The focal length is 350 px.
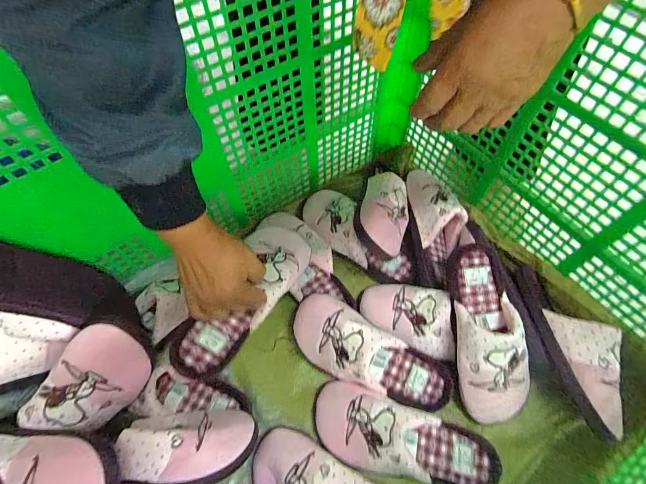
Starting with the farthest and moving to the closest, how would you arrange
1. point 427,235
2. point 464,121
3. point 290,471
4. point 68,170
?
point 427,235 > point 290,471 > point 68,170 > point 464,121

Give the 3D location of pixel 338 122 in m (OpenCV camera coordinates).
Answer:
(0.027, -0.206, 0.596)

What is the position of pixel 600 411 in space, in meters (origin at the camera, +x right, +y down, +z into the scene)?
(0.341, 0.209, 0.427)

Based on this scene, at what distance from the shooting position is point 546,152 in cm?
46.3

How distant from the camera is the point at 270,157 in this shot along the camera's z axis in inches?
21.97

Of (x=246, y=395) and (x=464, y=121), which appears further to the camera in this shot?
(x=246, y=395)

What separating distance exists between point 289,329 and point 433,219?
11.73 inches

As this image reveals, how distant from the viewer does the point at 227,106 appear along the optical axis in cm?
44.6

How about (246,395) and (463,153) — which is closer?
(246,395)

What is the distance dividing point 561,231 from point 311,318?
15.15 inches

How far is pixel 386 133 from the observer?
701 millimetres

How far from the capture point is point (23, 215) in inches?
15.22

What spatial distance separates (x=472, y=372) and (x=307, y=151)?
424 mm

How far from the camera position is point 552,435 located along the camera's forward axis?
48.8 centimetres

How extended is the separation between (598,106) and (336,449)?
1.687ft

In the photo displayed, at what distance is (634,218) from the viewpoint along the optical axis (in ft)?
1.365

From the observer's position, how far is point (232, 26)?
377 mm

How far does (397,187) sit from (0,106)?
0.477 metres

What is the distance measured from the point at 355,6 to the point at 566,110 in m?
0.291

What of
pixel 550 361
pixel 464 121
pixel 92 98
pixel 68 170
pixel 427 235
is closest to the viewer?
pixel 92 98

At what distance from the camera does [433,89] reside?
11.18 inches

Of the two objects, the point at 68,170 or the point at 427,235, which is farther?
the point at 427,235

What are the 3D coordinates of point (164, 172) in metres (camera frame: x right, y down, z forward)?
(-0.137, -0.060, 0.301)
